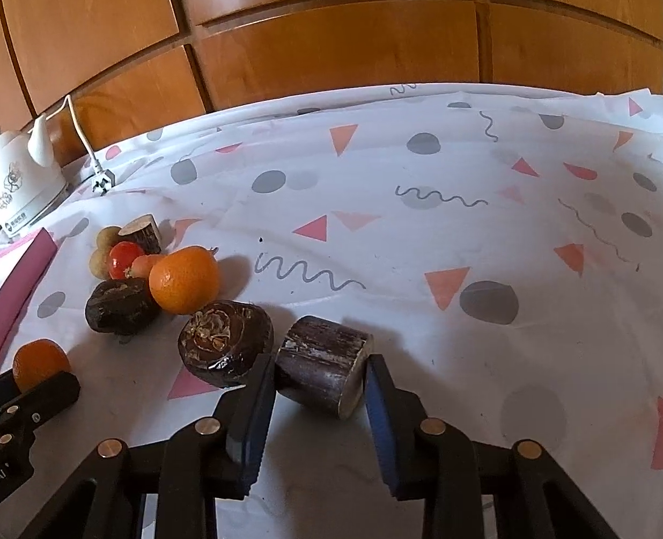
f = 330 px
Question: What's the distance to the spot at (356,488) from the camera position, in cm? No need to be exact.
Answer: 10

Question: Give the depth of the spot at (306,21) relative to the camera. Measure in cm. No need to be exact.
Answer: 33

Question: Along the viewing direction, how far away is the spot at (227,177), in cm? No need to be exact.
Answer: 29

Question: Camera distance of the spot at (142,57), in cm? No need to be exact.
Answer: 35

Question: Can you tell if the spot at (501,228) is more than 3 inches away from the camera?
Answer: yes

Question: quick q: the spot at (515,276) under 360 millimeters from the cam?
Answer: yes

